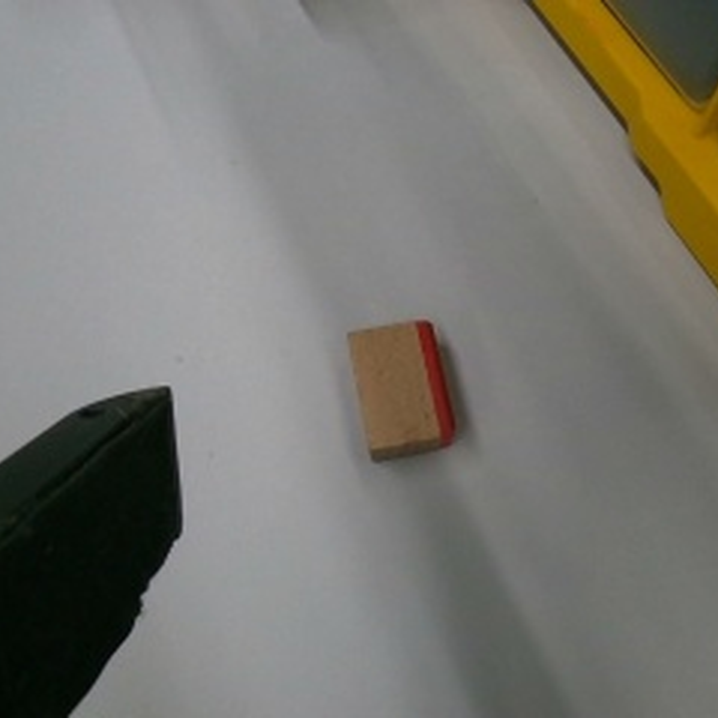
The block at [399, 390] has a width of 2.3 cm.
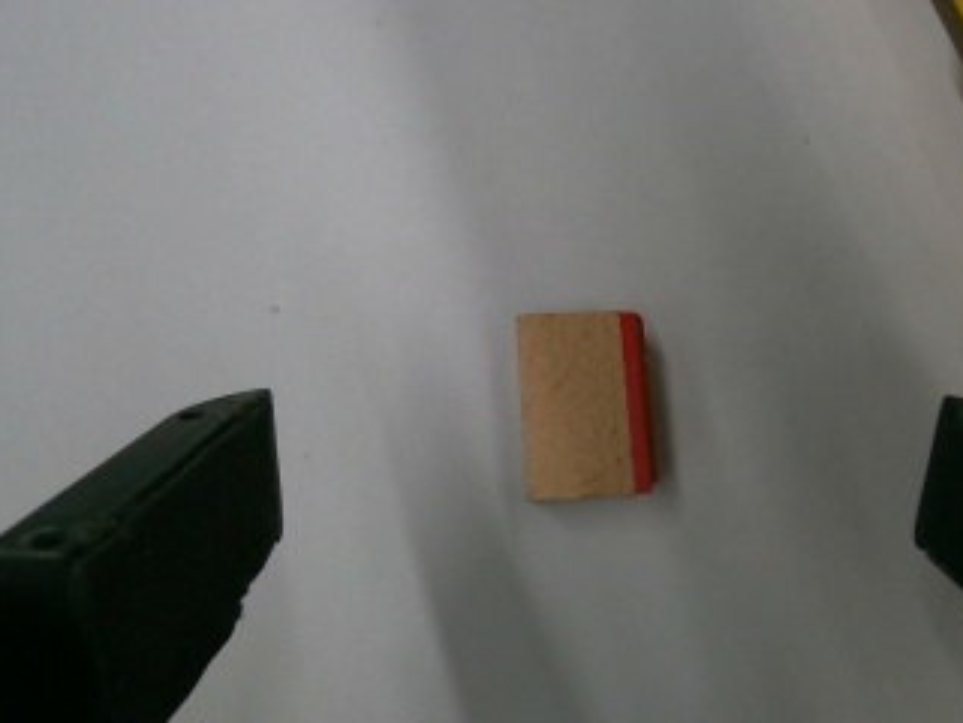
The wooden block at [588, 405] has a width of 2.5 cm.
